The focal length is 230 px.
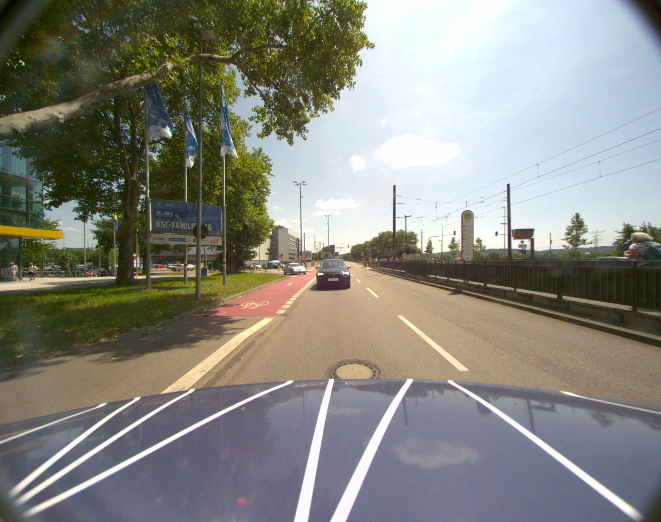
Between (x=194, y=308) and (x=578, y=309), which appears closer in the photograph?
(x=578, y=309)

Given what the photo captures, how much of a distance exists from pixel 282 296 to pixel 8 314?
318 inches

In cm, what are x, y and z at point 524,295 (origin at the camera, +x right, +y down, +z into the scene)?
(562, 94, 678)

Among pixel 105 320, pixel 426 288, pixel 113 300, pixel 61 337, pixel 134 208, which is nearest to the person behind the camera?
pixel 61 337

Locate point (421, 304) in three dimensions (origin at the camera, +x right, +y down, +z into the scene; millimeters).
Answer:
(3222, 1478, 8377)

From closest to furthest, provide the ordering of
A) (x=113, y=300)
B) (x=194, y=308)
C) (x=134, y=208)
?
(x=194, y=308) → (x=113, y=300) → (x=134, y=208)

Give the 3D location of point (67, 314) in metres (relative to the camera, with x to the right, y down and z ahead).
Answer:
(-7.50, 1.43, 6.58)

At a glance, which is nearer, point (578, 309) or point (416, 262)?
point (578, 309)

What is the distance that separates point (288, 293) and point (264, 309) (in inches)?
136

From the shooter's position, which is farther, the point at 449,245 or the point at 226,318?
the point at 449,245

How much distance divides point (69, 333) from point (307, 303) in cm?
618

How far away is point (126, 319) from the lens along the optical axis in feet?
19.9

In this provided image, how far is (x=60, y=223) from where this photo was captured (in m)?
45.9

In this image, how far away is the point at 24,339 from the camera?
4428 millimetres

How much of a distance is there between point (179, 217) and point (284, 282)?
8.69m

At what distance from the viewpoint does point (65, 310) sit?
22.0 ft

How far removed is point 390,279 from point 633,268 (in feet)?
44.6

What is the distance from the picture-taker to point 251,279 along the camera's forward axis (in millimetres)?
18060

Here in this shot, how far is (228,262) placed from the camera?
28.9m

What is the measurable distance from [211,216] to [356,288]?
8.73m

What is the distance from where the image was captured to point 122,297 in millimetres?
9210

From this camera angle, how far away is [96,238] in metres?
37.9

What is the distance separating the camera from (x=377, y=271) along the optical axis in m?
27.2
